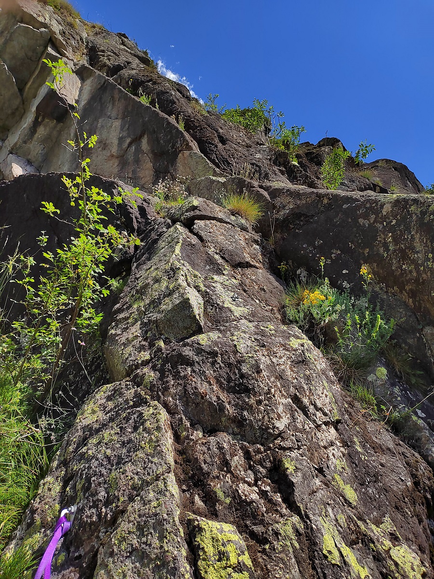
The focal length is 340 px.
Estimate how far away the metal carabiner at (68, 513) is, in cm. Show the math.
Endpoints: (75, 504), (69, 522)
True size ~ 10.5 cm
Apparent size = sqrt((75 - 69)**2 + (522 - 504)**2) = 19 px
Depth = focal length * true size / apparent size = 340 * 10.5 / 19 = 187.9 cm
